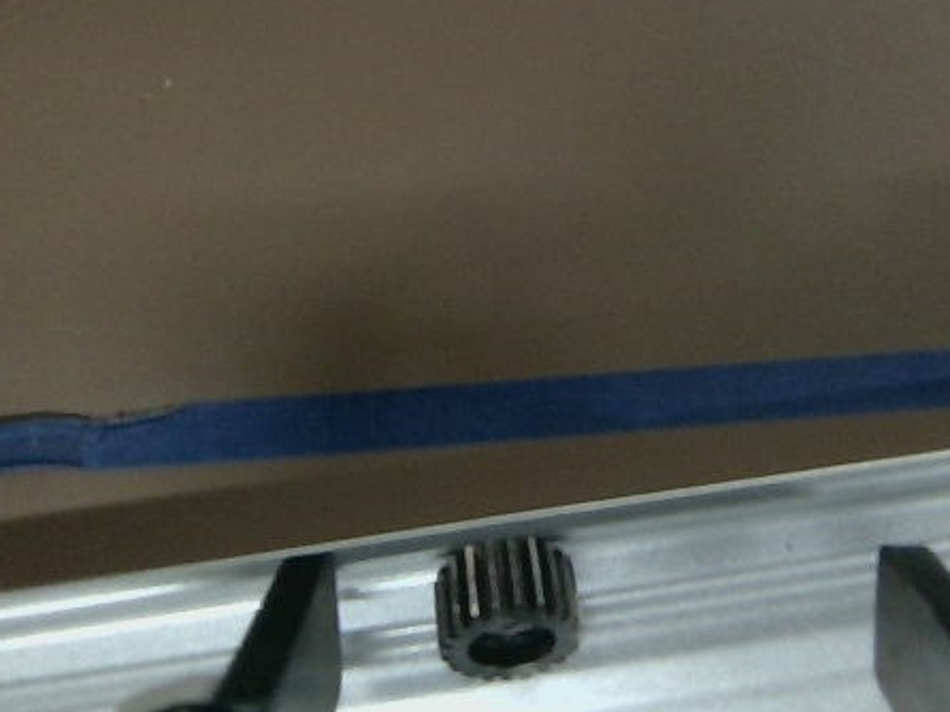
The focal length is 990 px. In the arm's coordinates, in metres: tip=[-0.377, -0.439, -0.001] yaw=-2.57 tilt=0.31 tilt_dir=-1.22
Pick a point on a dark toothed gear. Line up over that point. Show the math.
Dark toothed gear: pixel (503, 591)
Going straight down, the gripper lands at: (601, 584)
Error right in the picture ≈ -0.017 m
Error up in the picture ≈ 0.001 m
Picture right, in the arm's axes = (cos(yaw), sin(yaw)) = (cos(-2.57), sin(-2.57)) = (-0.841, -0.541)
Picture up, in the arm's axes = (-sin(yaw), cos(yaw)) = (0.541, -0.841)
Move = error right · picture right + error up · picture up = -0.017 · (-0.841, -0.541) + 0.001 · (0.541, -0.841) = (0.015, 0.008) m
Goal = tip + move = (-0.377, -0.439) + (0.015, 0.008) = (-0.362, -0.431) m
Distance to move = √(0.015² + 0.008²) = 0.017 m
Lined up before the move (within 0.02 m)? 0.017 < 0.02, so yes
